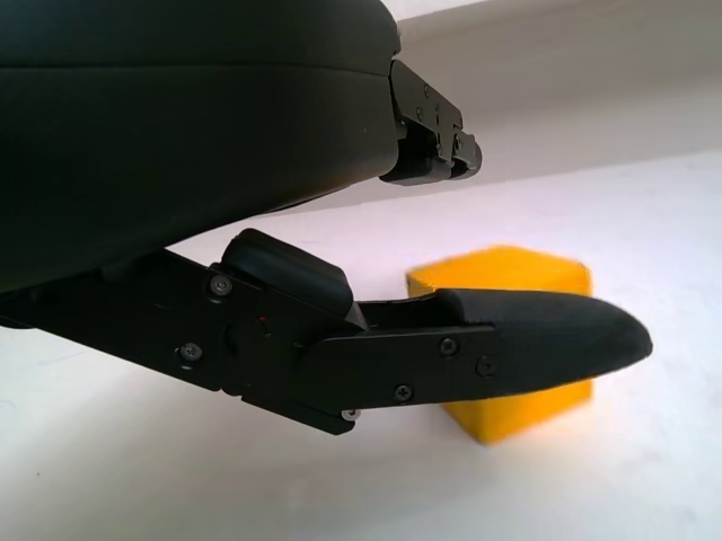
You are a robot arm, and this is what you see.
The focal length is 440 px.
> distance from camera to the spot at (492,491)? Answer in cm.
13.2 cm
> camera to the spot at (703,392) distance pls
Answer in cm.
15.1 cm
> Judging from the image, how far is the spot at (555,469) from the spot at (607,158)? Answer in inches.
18.6 in
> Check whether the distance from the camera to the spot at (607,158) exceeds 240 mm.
Yes
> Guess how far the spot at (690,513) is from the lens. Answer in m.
0.112 m
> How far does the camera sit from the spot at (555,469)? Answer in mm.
136 mm
